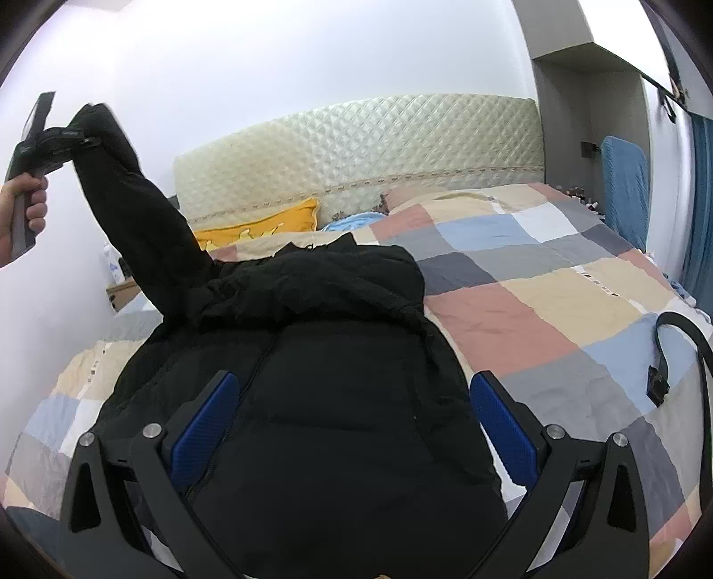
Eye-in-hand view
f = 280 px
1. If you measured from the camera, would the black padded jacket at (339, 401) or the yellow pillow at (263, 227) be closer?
The black padded jacket.
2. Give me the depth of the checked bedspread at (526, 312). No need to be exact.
~16 in.
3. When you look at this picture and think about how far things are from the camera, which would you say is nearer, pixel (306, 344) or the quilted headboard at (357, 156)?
Pixel (306, 344).
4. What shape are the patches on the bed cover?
They are four-sided, like squares or rectangles.
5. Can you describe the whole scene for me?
A bedroom is seen from the foot of a bed that has a pale quilted headboard and a multicoloured checked cover. A black jacket is spread over the bed, and a hand on the left holds a black gripper that is lifting one of its sleeves. In the foreground are your own two black gripper fingers with blue pads, and there are grey and white cabinets on the right.
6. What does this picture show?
It shows a black padded jacket lying on a bed with a patchwork-patterned cover, with one sleeve being held up by a hand-held gripper on the left.
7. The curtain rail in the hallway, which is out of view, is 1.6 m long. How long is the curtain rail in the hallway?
The curtain rail in the hallway is 1.6 m long.
